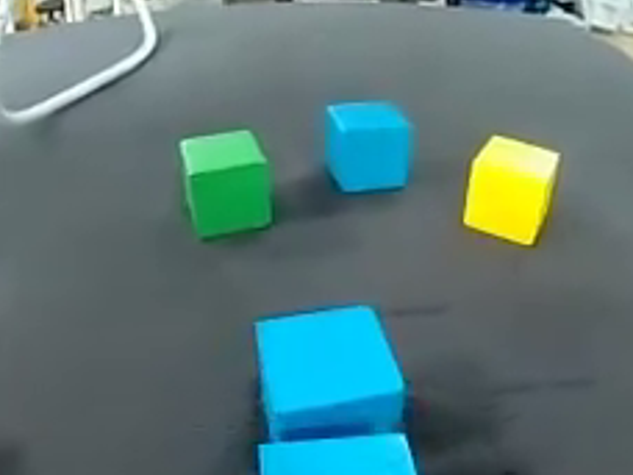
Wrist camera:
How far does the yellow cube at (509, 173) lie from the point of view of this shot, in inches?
8.5 in
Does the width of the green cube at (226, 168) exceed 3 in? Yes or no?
No
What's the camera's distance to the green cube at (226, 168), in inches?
8.1 in
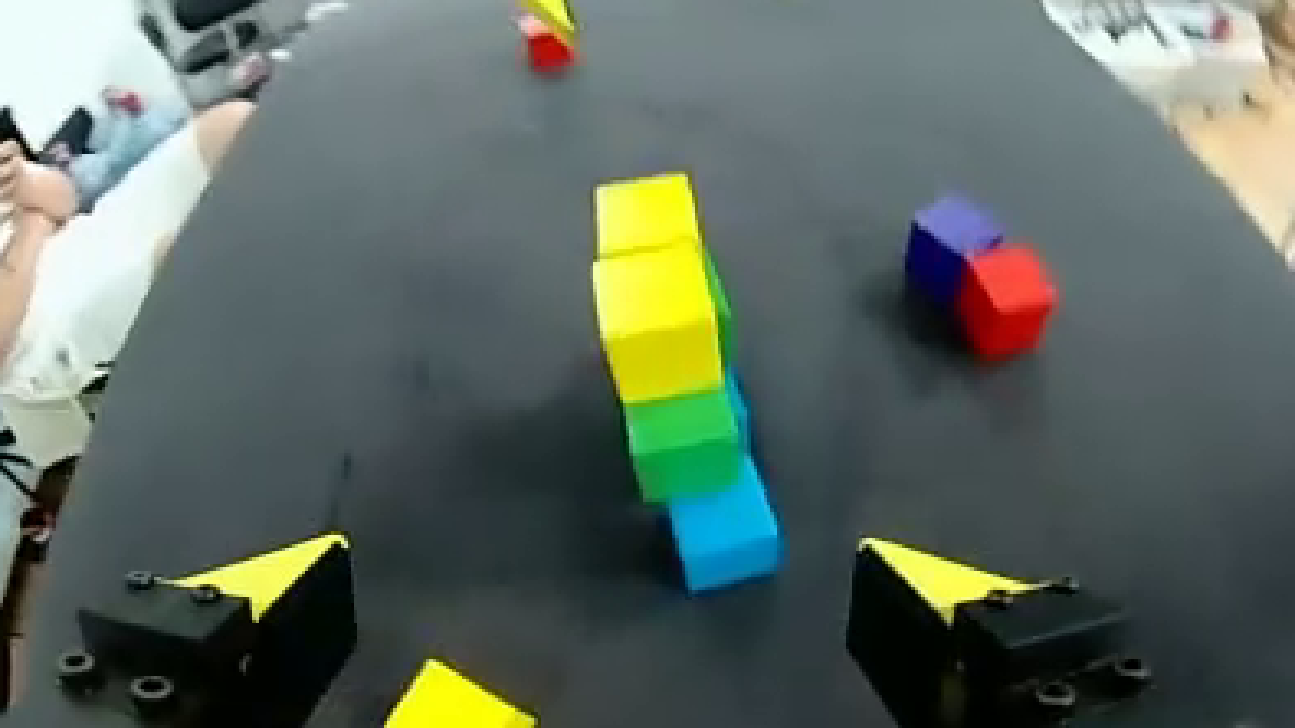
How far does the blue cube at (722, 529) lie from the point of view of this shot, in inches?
7.7 in
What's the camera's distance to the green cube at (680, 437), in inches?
7.4 in
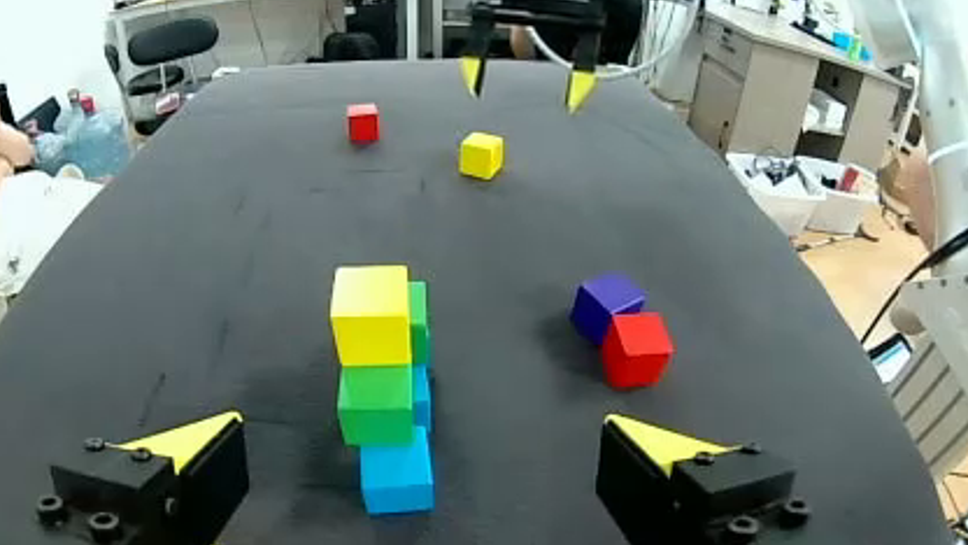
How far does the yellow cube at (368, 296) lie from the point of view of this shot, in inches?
7.6 in
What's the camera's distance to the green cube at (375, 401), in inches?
7.4 in
